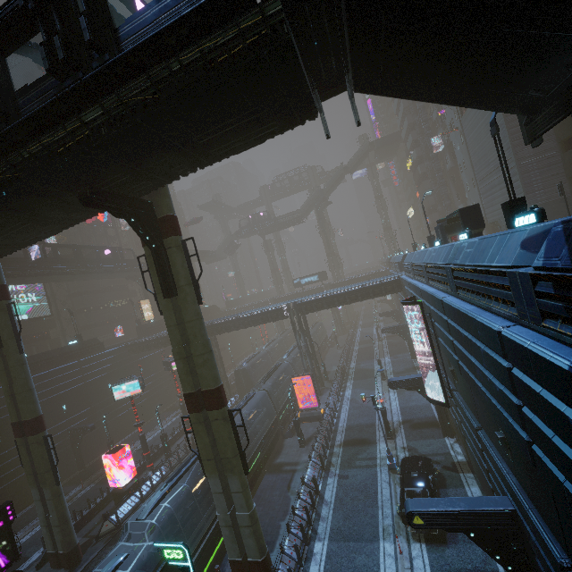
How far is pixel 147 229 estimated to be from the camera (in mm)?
13727

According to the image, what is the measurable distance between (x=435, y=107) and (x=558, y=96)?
45.1 metres

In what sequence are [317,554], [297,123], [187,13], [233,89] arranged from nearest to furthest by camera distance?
[187,13], [233,89], [297,123], [317,554]

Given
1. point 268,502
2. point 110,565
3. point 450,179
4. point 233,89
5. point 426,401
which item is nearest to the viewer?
point 233,89

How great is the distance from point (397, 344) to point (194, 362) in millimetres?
40065

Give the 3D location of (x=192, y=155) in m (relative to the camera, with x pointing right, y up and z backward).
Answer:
(-3.69, 5.14, -11.30)

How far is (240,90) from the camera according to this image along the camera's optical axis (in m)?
8.44

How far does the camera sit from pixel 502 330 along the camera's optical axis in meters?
6.98

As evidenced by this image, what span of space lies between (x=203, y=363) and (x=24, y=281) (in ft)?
118

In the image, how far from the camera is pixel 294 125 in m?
11.2

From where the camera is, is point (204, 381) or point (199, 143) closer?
point (199, 143)

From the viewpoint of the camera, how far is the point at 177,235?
14453 millimetres

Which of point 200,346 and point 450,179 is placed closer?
point 200,346

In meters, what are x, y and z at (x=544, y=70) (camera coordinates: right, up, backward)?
(6.50, 5.42, -7.18)

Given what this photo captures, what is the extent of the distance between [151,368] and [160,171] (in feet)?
138

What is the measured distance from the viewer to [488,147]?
28500mm

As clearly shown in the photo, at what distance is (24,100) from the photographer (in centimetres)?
891

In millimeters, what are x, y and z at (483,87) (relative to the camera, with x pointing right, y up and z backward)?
(5792, 5818, -8367)

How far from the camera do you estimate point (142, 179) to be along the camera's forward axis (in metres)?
12.1

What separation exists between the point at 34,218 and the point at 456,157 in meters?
51.8

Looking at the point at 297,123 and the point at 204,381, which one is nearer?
the point at 297,123

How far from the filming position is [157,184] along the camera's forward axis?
1291 centimetres

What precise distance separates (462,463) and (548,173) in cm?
2402
